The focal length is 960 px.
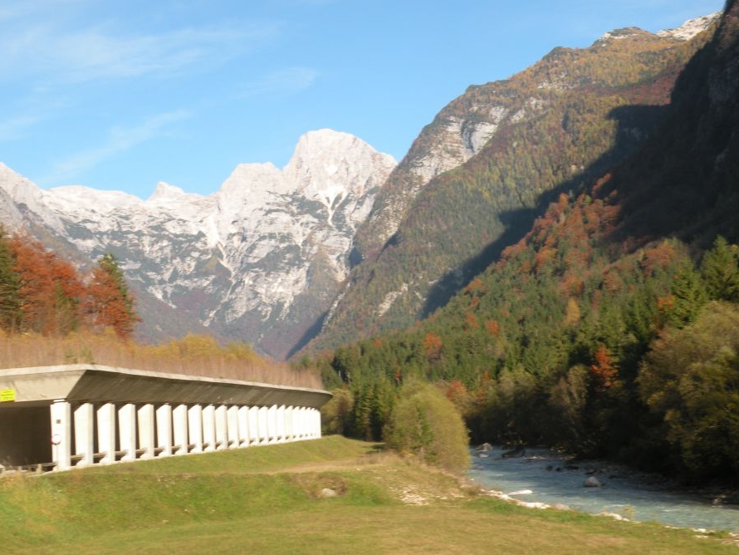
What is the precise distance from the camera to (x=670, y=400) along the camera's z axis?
65110mm

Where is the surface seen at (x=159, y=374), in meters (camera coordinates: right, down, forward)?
(-13.48, 6.20, 61.38)

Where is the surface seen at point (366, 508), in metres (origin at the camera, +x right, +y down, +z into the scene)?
(-0.12, 9.44, 39.28)

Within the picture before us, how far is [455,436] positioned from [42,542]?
45295 mm

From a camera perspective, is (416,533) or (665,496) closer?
(416,533)

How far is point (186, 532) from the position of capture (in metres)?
33.0

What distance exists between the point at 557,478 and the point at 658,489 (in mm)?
14822

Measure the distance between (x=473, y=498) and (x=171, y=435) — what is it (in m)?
32.1

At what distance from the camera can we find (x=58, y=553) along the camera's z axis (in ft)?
93.7

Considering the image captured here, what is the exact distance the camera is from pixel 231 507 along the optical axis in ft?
128

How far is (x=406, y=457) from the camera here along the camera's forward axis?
63.3 m

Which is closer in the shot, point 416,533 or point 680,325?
point 416,533

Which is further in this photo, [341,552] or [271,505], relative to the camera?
[271,505]

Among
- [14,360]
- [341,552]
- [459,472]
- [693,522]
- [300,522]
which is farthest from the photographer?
[459,472]

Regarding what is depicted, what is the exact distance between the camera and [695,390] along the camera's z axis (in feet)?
195

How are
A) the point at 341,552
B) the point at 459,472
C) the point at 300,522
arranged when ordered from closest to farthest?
the point at 341,552
the point at 300,522
the point at 459,472

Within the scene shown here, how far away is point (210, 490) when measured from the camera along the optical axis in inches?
1576

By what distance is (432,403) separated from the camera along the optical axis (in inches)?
2863

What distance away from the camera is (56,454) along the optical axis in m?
48.3

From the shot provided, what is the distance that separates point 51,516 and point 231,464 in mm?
33979

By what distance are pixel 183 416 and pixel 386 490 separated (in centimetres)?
3106

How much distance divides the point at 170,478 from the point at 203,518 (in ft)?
10.7

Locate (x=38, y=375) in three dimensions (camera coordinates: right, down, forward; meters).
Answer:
(-16.73, 4.97, 48.44)
